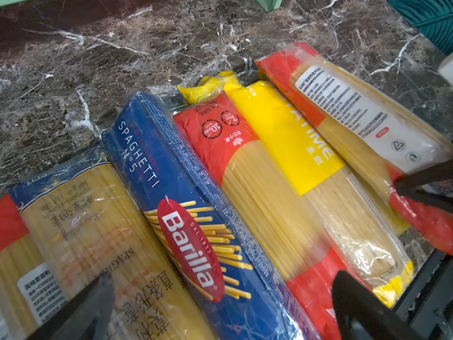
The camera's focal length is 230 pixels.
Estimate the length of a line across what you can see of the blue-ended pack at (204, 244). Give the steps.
Physical span ≈ 6.1 cm
Edge pixels: (176, 264), (241, 220)
Span in pixels = √((241 − 176)² + (264 − 220)²) = 78 px
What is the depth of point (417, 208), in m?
0.227
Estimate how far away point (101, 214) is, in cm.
18.9
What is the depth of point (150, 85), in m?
0.310
